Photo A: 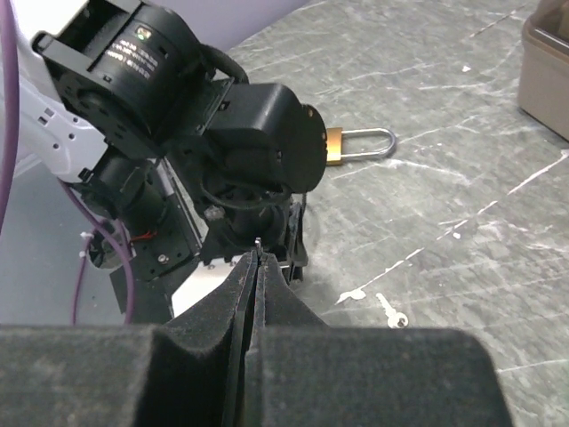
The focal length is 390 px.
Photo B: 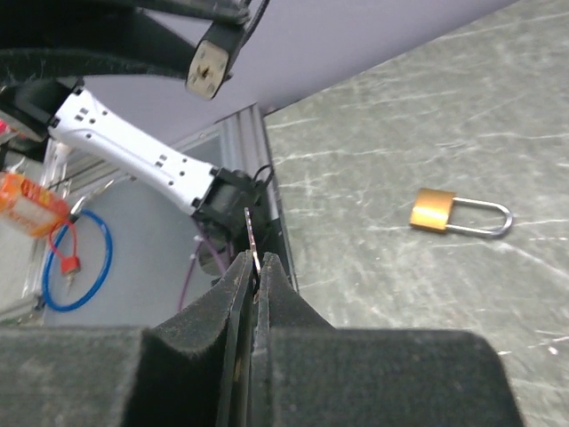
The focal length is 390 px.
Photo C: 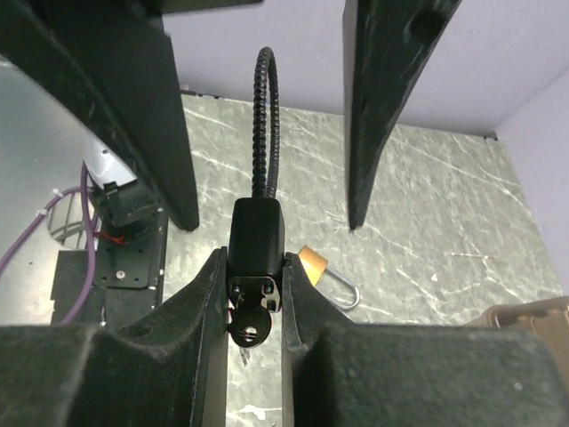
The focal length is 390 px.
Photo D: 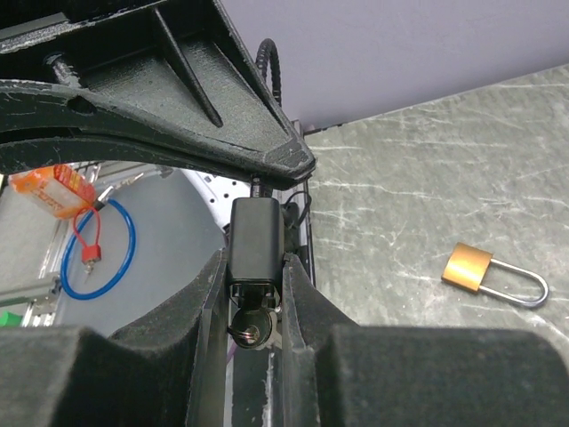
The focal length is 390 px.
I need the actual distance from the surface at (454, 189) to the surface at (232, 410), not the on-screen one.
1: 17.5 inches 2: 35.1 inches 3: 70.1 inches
1
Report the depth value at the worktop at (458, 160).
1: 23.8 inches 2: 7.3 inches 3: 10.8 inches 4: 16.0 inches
1
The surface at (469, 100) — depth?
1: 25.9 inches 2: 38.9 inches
1
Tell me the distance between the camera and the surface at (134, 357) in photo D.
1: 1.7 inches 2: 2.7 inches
1
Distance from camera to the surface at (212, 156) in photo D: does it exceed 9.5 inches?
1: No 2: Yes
1
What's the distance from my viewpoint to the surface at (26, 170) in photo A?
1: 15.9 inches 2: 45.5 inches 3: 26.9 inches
3
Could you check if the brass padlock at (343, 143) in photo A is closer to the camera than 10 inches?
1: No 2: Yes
1
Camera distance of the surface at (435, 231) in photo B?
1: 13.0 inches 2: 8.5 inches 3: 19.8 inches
3
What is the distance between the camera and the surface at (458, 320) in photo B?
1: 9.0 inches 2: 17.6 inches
2
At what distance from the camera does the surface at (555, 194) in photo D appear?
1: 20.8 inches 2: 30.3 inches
1
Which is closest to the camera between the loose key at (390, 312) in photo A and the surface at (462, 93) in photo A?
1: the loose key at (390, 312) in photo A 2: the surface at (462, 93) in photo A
1
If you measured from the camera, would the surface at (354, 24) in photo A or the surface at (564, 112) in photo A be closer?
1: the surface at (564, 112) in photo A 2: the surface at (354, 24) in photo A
1
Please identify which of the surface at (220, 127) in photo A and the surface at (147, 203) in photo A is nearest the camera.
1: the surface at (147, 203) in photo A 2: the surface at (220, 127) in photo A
2
